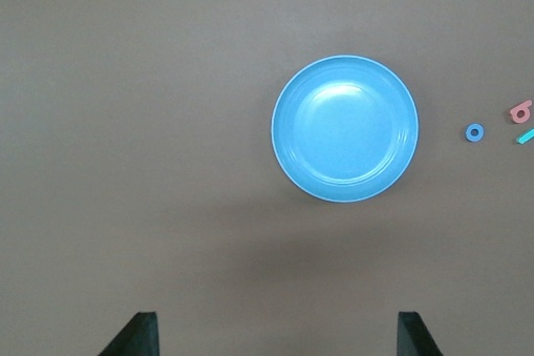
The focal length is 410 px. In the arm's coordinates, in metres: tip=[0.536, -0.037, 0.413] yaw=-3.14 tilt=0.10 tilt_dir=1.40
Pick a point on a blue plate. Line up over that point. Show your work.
Blue plate: pixel (343, 127)
Where the gripper would land: (302, 156)
Offset right in the image ~ 0.058 m
Offset up in the image ~ 0.039 m
Image right, in the arm's axes = (cos(yaw), sin(yaw)) = (cos(-3.14), sin(-3.14)) = (-1.000, -0.002)
Image up, in the arm's axes = (-sin(yaw), cos(yaw)) = (0.002, -1.000)
Move = offset right * image right + offset up * image up = 0.058 * (-1.000, -0.002) + 0.039 * (0.002, -1.000) = (-0.058, -0.039) m
Target = tip + move = (0.536, -0.037) + (-0.058, -0.039) = (0.478, -0.076) m
Distance to move = sqrt((-0.058)**2 + (-0.039)**2) = 0.070 m
Lined up to begin with (within 0.02 m)? 0.070 >= 0.02, so no
